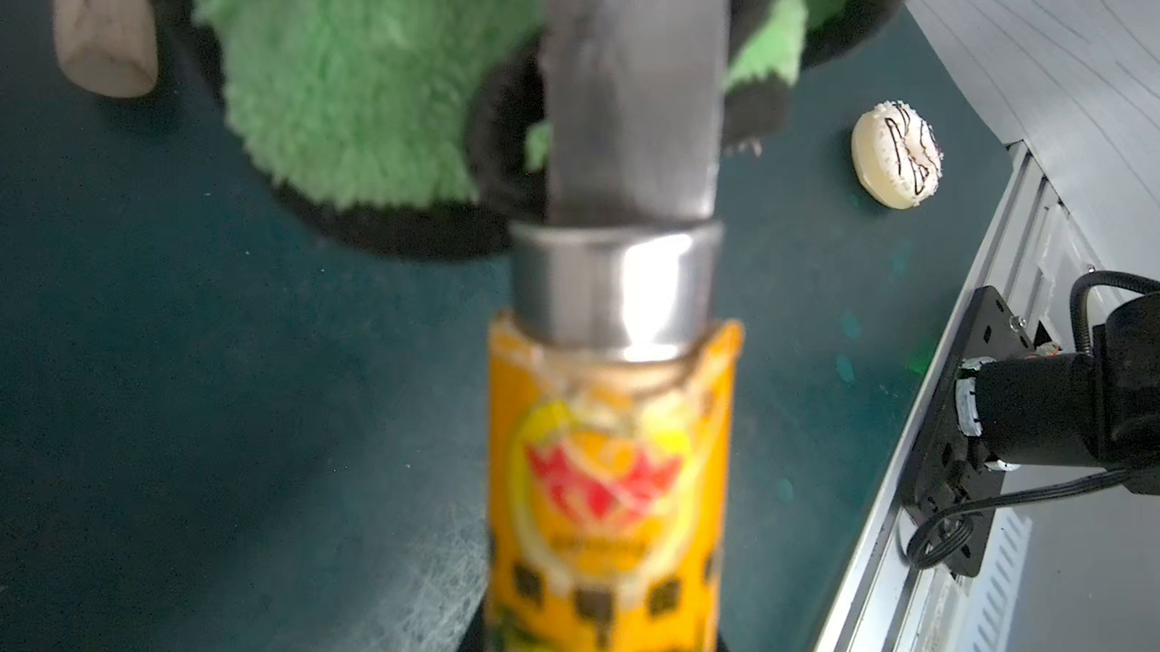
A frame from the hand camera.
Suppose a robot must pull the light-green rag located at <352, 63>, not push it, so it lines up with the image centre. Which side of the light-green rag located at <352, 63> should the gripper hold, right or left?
right
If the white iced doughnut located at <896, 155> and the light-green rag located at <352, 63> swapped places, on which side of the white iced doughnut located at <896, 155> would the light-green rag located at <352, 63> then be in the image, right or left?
right
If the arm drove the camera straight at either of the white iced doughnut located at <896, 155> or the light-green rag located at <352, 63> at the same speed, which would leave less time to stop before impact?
the light-green rag
